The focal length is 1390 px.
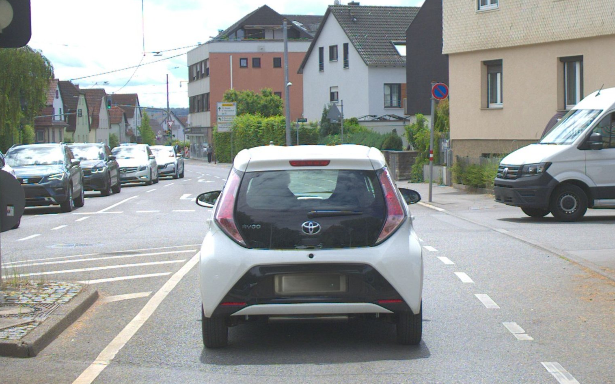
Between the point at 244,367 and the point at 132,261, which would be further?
the point at 132,261

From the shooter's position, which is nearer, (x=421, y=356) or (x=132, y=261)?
(x=421, y=356)

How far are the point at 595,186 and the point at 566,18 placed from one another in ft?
38.4

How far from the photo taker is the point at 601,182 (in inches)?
1002

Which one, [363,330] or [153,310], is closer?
[363,330]

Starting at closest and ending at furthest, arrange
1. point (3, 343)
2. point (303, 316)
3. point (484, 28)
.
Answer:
point (303, 316)
point (3, 343)
point (484, 28)

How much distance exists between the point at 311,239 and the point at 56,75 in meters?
48.1

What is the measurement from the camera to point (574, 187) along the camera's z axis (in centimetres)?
2578

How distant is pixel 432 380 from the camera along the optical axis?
8.96 m

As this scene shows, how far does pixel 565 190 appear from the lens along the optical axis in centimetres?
2531

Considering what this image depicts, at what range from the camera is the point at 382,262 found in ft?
31.0

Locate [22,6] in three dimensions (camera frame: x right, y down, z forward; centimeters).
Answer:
(-270, -174, 1315)

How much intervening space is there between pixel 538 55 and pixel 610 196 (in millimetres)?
12598

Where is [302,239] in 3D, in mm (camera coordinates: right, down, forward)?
(-37, 322, 9466)

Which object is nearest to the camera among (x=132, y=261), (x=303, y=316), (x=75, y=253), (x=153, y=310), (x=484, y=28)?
(x=303, y=316)

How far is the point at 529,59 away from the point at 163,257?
21.9 metres

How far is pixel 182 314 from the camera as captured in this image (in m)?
12.0

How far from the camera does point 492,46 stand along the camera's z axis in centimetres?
3940

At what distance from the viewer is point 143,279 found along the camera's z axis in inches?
589

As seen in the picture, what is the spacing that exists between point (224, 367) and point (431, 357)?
4.72 ft

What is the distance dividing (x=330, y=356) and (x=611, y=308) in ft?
12.6

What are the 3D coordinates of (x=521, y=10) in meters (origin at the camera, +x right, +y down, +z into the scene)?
(5.85, -4.94, 38.04)

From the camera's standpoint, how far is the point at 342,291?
957 cm
